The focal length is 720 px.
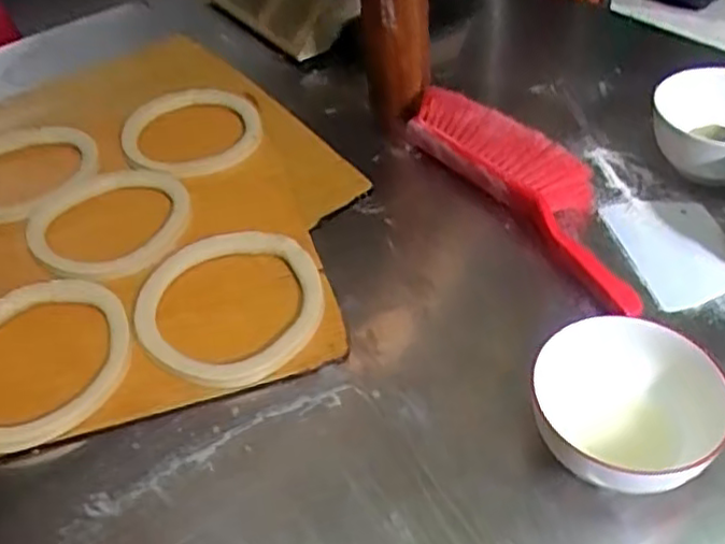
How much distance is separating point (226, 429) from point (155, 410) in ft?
0.226

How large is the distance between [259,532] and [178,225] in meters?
0.399

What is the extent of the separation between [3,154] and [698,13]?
1.572m

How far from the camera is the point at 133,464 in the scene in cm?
58.5

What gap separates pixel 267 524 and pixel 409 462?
0.123 metres

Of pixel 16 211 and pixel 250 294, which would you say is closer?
pixel 250 294

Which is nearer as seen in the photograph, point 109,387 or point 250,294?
point 109,387

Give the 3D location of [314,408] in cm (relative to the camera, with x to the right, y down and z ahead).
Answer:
(-4.2, 11.8, 62.5)

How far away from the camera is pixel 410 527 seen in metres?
0.549

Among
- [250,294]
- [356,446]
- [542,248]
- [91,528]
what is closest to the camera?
[91,528]

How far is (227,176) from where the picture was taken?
883 millimetres

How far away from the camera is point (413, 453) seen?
595 millimetres

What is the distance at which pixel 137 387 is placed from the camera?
25.05 inches

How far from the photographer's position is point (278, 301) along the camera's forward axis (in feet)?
2.319

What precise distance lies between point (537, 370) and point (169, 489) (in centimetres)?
30.3

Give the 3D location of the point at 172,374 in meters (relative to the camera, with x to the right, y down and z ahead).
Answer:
(-0.171, 0.092, 0.646)

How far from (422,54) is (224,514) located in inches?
29.18

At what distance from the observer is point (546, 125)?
1.065m

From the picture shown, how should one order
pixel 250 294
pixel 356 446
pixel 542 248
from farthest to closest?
pixel 542 248 → pixel 250 294 → pixel 356 446

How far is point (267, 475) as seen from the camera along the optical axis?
0.590m

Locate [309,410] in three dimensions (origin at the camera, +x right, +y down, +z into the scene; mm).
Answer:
(-46, 120, 624)

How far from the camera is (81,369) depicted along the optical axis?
686 mm
